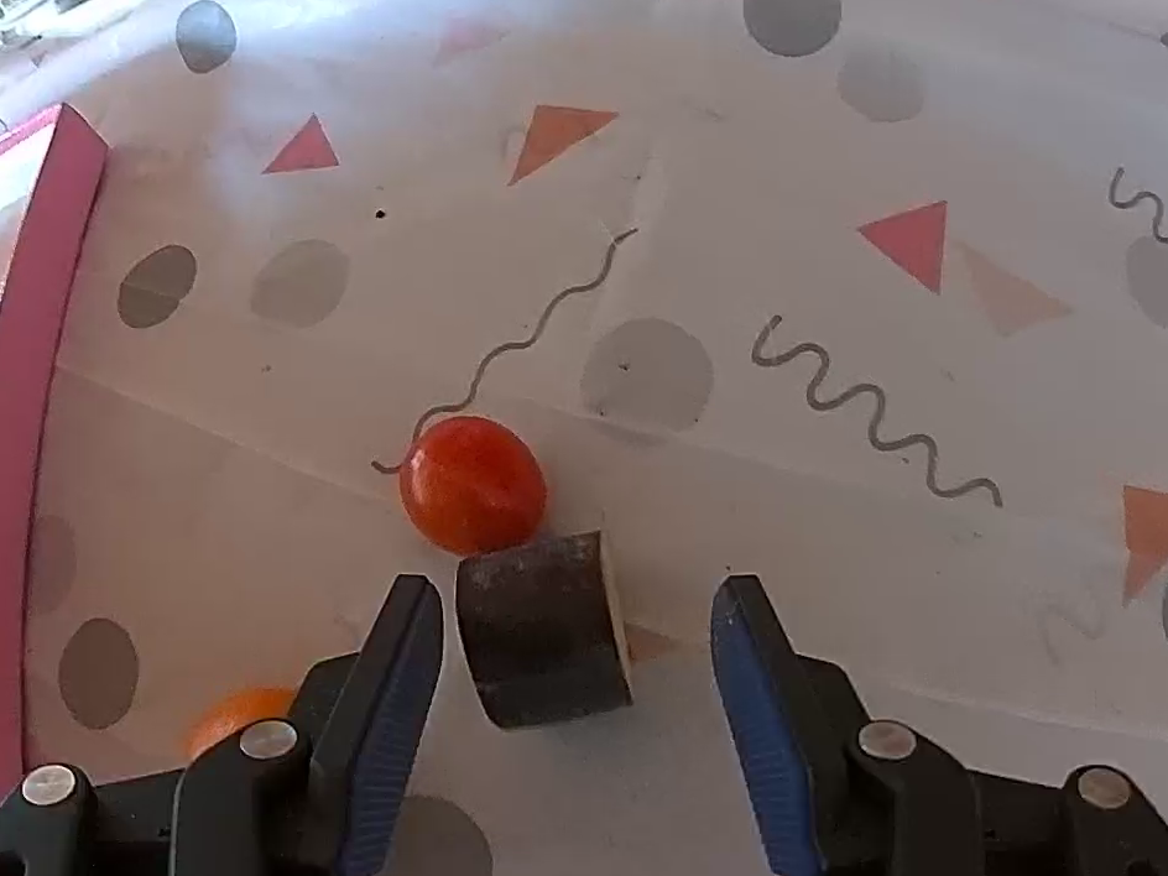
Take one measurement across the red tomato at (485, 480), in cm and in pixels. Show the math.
True size ≈ 3.0 cm
Edges: (401, 500), (541, 467)
Size in pixels = √((541 - 401)² + (500 - 467)²) = 144 px
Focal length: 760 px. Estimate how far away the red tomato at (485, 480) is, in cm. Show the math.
Distance = focal length · true size / size in pixels = 760 · 3.0 / 144 = 15.8 cm
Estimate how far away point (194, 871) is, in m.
0.054
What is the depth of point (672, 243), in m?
0.192
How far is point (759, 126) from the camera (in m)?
0.201
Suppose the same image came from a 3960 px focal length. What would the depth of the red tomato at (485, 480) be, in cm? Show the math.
Distance = focal length · true size / size in pixels = 3960 · 3.0 / 144 = 82.5 cm
